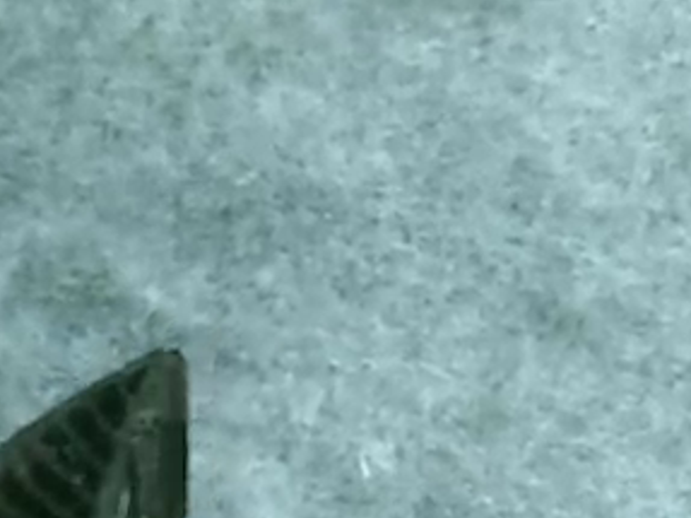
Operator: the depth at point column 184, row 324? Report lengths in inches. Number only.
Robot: 5.4
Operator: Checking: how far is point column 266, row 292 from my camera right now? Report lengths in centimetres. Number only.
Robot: 13.8
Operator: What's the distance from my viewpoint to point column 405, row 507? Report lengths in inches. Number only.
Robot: 5.6
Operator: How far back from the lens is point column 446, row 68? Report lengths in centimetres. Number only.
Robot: 14.1
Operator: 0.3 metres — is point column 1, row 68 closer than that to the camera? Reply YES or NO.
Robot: YES
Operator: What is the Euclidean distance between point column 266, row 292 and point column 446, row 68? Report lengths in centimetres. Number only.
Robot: 3.7
